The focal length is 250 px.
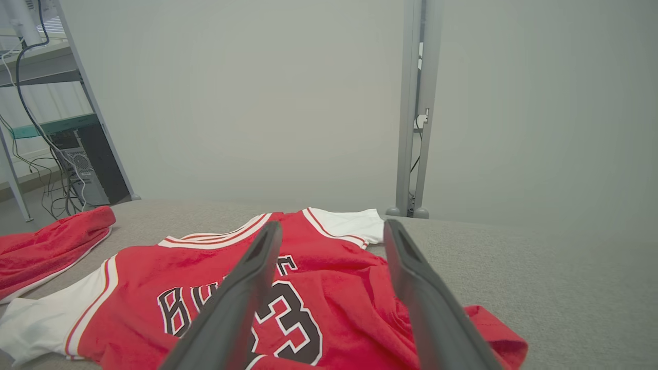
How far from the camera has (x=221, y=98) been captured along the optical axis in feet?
2.274

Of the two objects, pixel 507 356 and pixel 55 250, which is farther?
pixel 55 250

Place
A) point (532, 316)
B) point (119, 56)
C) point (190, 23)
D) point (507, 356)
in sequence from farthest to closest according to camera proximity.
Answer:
point (119, 56) > point (190, 23) > point (532, 316) > point (507, 356)

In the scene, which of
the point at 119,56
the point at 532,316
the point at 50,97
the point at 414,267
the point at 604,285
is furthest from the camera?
the point at 50,97

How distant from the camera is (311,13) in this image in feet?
1.819

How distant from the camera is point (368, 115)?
61.9cm

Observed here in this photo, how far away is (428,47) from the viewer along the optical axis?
21.01 inches

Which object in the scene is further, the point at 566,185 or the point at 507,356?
the point at 566,185

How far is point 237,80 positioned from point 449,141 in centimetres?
55.6

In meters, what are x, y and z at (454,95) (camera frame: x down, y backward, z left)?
(-0.242, -0.555, -0.278)

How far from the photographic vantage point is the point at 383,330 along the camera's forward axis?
0.583ft

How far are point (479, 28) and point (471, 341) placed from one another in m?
0.636

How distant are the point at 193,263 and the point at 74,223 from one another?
0.720ft

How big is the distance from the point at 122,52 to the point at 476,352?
3.321 feet

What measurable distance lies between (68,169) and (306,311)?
183.9 centimetres

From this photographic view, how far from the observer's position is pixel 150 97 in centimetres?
74.6

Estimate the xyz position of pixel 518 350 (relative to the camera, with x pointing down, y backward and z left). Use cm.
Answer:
(10.0, -17.0, -13.1)

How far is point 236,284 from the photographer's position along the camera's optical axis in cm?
7.5

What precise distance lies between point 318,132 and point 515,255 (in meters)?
0.509

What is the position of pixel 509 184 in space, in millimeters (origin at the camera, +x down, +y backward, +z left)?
(-49, -595, -431)

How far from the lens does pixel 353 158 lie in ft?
2.212

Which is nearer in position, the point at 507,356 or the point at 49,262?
the point at 507,356

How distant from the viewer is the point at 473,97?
0.543m
